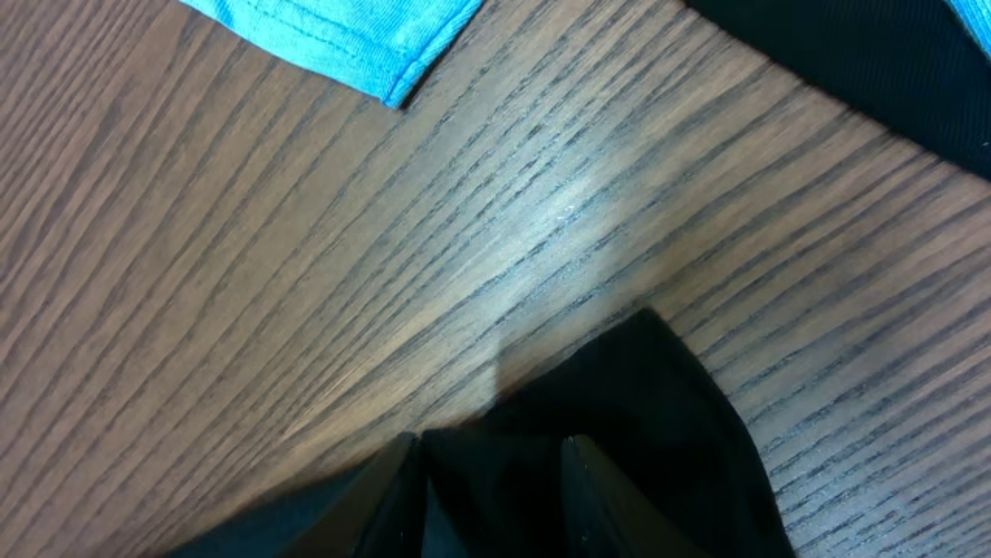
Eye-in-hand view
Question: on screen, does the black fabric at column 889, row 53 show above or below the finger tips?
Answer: Above.

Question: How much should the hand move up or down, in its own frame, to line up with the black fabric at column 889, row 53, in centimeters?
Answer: 7.0 cm up.

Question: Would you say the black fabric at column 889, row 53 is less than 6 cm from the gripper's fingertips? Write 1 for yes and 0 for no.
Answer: 0

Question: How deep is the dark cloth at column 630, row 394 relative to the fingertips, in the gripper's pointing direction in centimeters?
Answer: Around 3.1 cm.

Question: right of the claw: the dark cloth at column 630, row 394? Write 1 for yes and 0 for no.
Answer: 1

